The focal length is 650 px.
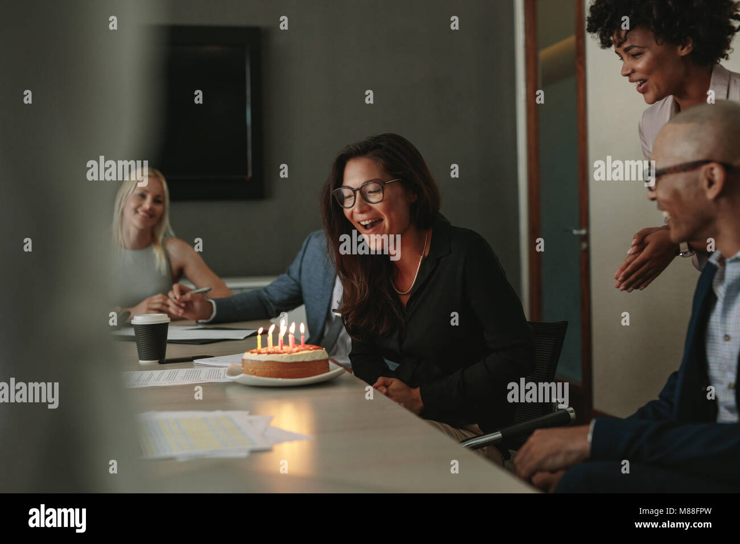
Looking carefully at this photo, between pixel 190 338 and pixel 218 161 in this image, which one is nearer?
pixel 190 338

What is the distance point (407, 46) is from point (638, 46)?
7.35ft

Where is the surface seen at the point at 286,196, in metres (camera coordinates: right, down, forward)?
(-0.50, -0.46, 3.89)

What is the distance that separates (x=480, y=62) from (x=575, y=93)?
75 centimetres

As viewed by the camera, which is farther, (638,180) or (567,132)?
(567,132)

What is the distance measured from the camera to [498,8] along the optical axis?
4.11m

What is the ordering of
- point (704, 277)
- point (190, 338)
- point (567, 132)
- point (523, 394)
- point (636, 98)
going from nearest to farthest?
point (704, 277) → point (523, 394) → point (190, 338) → point (636, 98) → point (567, 132)

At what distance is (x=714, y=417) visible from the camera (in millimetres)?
1136

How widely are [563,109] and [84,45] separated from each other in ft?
12.5

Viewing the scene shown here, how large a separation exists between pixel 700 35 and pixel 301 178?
2439mm

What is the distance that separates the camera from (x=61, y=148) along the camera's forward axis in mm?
225

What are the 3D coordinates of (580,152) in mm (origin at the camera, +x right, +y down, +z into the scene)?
(1141, -649, 3506)

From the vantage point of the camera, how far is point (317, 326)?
2508mm

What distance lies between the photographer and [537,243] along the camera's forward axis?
4.09 m

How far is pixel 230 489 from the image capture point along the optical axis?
2.53 ft

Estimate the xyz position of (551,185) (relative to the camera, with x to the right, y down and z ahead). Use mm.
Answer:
(1091, -522, 3896)

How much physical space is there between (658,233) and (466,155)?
2373mm

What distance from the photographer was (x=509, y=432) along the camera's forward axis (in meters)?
1.29

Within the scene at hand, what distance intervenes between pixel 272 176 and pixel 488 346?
2478 mm

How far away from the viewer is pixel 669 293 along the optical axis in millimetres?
2910

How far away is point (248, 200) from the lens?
3.84 metres

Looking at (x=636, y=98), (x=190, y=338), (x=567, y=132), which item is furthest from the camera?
(x=567, y=132)
